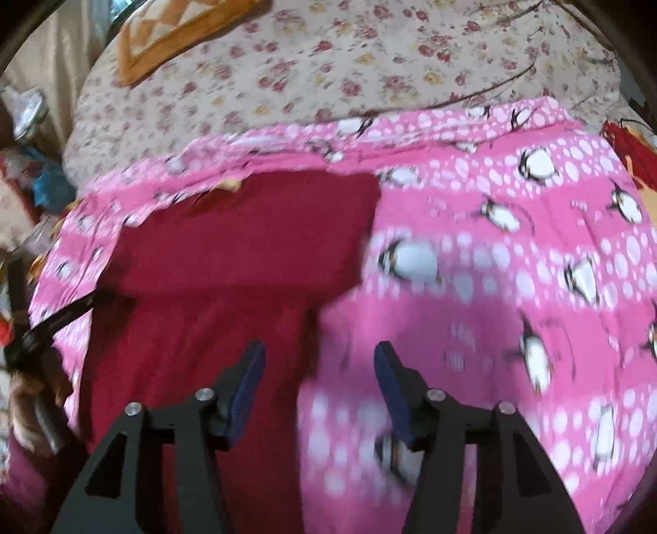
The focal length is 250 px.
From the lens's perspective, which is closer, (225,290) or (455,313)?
(455,313)

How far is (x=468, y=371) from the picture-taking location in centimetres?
12.6

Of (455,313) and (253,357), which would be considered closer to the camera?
(253,357)

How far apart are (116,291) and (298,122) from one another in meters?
0.34

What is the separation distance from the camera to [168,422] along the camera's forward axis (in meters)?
0.06

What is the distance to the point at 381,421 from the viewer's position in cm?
13.0

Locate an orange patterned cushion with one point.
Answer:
[172,37]

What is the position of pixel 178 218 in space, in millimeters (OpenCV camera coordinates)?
(-202, -91, 320)

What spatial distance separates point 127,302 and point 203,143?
0.28 meters

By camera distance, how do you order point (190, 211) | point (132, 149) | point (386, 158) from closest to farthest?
point (386, 158) < point (190, 211) < point (132, 149)

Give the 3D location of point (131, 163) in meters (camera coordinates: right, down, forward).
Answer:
(-0.448, -0.284, 0.437)

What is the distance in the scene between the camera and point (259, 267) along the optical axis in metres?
0.21

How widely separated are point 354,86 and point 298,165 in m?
0.15

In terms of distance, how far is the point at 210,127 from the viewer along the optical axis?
1.165 feet

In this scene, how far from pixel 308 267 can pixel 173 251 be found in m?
0.18

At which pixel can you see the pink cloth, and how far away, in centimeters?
(513, 267), 15.5 centimeters

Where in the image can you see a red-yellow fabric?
(628, 148)

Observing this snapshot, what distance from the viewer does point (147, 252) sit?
0.29 meters

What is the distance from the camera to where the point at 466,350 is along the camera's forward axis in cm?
13.4

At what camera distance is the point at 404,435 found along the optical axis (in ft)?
0.22
